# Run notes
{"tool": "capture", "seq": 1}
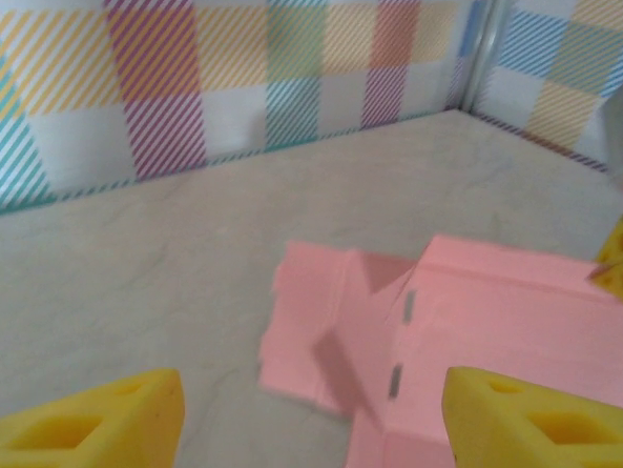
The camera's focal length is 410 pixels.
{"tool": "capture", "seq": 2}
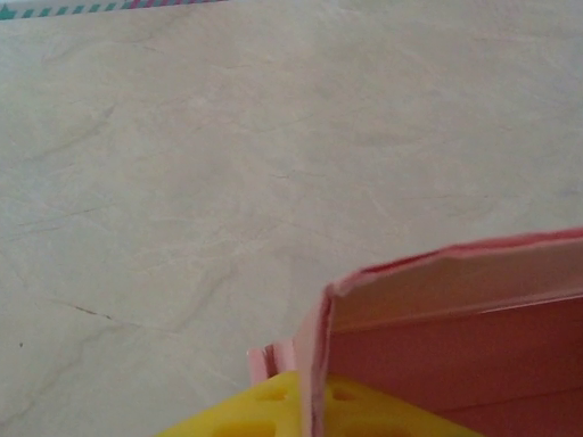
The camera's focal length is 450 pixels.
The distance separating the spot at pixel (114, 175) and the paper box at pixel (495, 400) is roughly 9 inches.
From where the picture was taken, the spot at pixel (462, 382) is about 7 inches away.
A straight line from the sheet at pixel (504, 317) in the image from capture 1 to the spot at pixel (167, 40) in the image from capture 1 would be 16 inches long.
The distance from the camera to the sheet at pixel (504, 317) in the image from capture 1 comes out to 9 inches.
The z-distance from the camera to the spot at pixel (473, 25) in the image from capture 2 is 15 inches.
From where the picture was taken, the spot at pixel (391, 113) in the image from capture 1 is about 27 inches away.
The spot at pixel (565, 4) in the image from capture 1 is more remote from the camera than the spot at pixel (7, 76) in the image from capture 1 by 10 inches.
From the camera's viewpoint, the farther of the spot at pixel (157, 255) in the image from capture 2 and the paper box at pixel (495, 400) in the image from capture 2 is the spot at pixel (157, 255) in the image from capture 2.
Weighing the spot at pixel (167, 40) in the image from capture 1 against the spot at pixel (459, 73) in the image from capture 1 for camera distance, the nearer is the spot at pixel (167, 40) in the image from capture 1.
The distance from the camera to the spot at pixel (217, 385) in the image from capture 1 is 10 inches.
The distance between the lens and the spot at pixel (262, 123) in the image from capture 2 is 11 inches.
